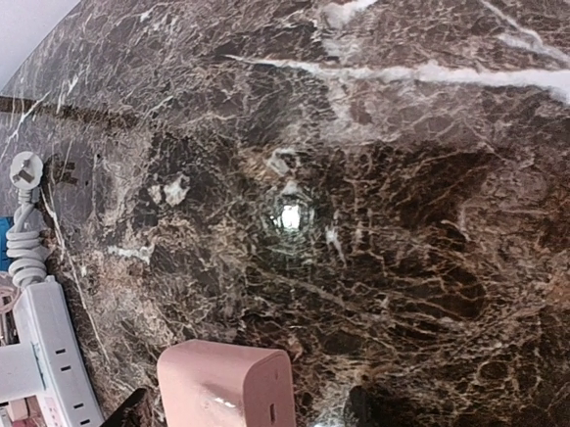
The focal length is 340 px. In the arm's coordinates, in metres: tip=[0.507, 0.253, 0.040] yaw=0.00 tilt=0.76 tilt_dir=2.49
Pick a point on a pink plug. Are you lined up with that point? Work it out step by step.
Pink plug: at (228, 402)
Going straight down, the gripper lands at: (248, 406)
Offset right in the image ≈ -0.004 m
Offset up in the image ≈ 0.002 m
Image right, in the arm's axes = (cos(yaw), sin(yaw)) = (cos(0.00), sin(0.00)) = (1.000, 0.000)
Image up, in the arm's axes = (-sin(yaw), cos(yaw)) = (0.000, 1.000)
Move = offset right × image right + offset up × image up = -0.004 × (1.000, 0.000) + 0.002 × (0.000, 1.000) = (-0.004, 0.002) m
Goal = tip + move = (0.507, 0.253) + (-0.004, 0.002) = (0.503, 0.255) m
Distance to move = √((-0.004)² + 0.002²) = 0.004 m
Lined up (within 0.02 m)? 0.004 < 0.02, so yes
